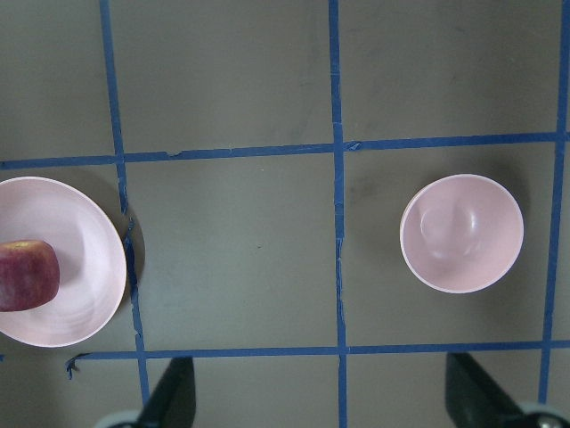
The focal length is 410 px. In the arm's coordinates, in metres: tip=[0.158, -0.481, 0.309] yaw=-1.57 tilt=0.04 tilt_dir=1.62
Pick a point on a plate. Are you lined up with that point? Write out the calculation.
Plate: pixel (76, 303)
Going straight down, the gripper lands at: (310, 238)
Error right in the image ≈ -0.272 m
Error up in the image ≈ -0.072 m
Image right, in the arm's axes = (cos(yaw), sin(yaw)) = (cos(-1.57), sin(-1.57)) = (0.001, -1.000)
Image up, in the arm's axes = (-sin(yaw), cos(yaw)) = (1.000, 0.001)
Move = error right × image right + error up × image up = -0.272 × (0.001, -1.000) + (-0.072) × (1.000, 0.001) = (-0.072, 0.272) m
New position = tip + move = (0.158, -0.481) + (-0.072, 0.272) = (0.086, -0.209) m
Length of the move = √((-0.072)² + 0.272²) = 0.281 m
Lined up (within 0.02 m)? 0.281 ≥ 0.02, so no
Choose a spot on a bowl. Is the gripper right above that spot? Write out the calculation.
Bowl: pixel (461, 234)
Going straight down, the gripper lands at: (310, 238)
Error right in the image ≈ 0.164 m
Error up in the image ≈ 0.004 m
Image right, in the arm's axes = (cos(yaw), sin(yaw)) = (cos(-1.57), sin(-1.57)) = (0.001, -1.000)
Image up, in the arm's axes = (-sin(yaw), cos(yaw)) = (1.000, 0.001)
Move = error right × image right + error up × image up = 0.164 × (0.001, -1.000) + 0.004 × (1.000, 0.001) = (0.004, -0.164) m
New position = tip + move = (0.158, -0.481) + (0.004, -0.164) = (0.162, -0.645) m
Length of the move = √(0.004² + (-0.164)²) = 0.164 m
Lined up (within 0.02 m)? 0.164 ≥ 0.02, so no
